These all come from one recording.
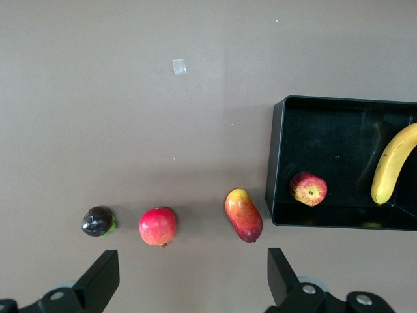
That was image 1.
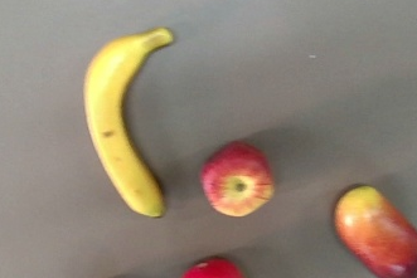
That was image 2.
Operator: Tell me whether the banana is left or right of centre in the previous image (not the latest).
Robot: right
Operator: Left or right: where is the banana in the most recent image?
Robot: left
